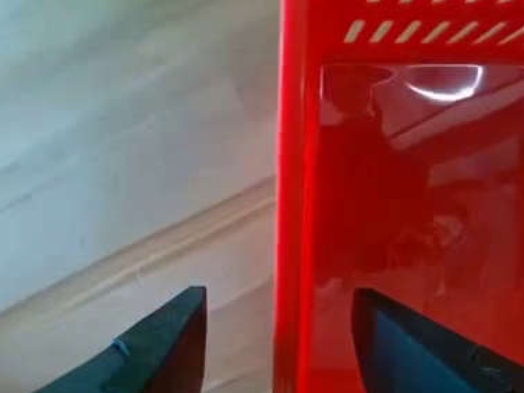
Prompt: Should the end effector go left or right so it's aligned with the red basket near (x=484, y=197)?
Response: right

Prompt: What is the depth gap between the gripper fingertips and the red basket, along the approach direction only?
Response: 45mm

